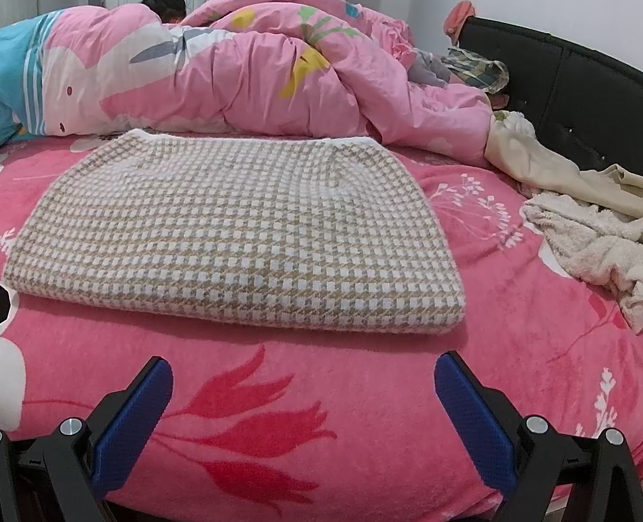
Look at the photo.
The beige-and-white houndstooth garment seen at [241, 235]: less than 5 inches from camera?
1) No
2) Yes
1) No
What's the distance from my viewpoint to the pink flowered bed seen at [357, 394]?
1) 6.5 inches
2) 9.2 inches
2) 9.2 inches
Which of the spot at pixel [240, 85] and the spot at pixel [460, 512] is at the greater distance from the camera?
1) the spot at pixel [240, 85]
2) the spot at pixel [460, 512]
1) the spot at pixel [240, 85]
What's the camera's distance to the spot at pixel [232, 500]?
1) 7.0 inches
2) 14.4 inches
3) 29.7 inches
1) 7.0 inches
Work out which of the spot at pixel [239, 436] and the spot at pixel [164, 174] is closer to the camera.
1) the spot at pixel [239, 436]
2) the spot at pixel [164, 174]
1) the spot at pixel [239, 436]
Find the real distance, not the image one, between the spot at pixel [464, 392] and the spot at pixel [239, 436].
1) 23.6 inches
2) 12.7 inches
3) 6.9 inches
4) 3.7 inches
3) 6.9 inches
